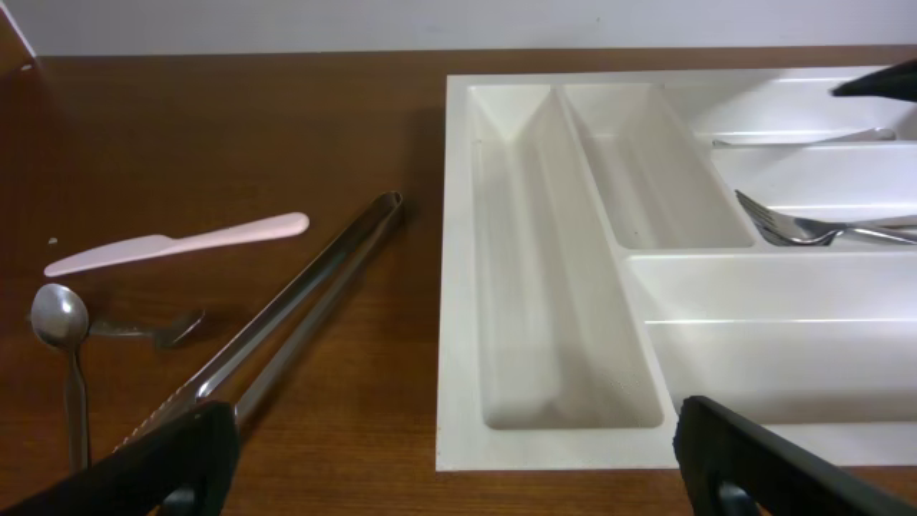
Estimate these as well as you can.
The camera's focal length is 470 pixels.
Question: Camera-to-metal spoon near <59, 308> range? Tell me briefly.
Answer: 26.7 centimetres or so.

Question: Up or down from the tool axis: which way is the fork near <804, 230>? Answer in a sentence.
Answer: The gripper should go down.

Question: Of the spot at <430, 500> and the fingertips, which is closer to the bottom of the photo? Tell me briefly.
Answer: The spot at <430, 500> is nearer the bottom of the photo than the fingertips.

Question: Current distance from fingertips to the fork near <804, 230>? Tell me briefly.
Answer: Estimated at 34.0 centimetres.

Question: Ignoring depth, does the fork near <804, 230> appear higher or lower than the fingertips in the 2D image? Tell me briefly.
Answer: In the 2D image, the fork near <804, 230> appears higher than the fingertips.

